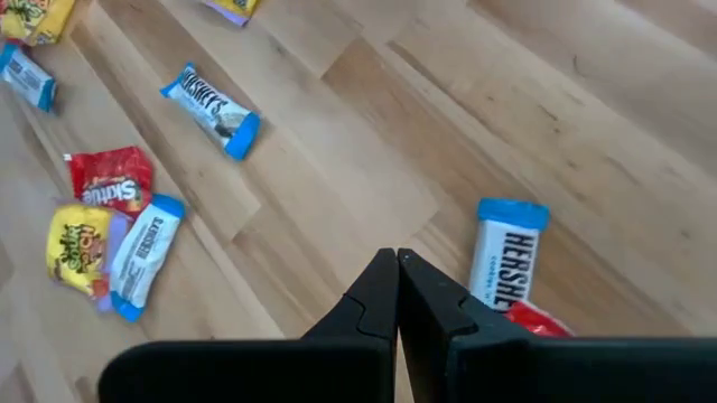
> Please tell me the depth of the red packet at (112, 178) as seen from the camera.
28.5 cm
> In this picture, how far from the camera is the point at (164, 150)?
28.4 cm
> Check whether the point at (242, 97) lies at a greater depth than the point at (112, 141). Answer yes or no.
No
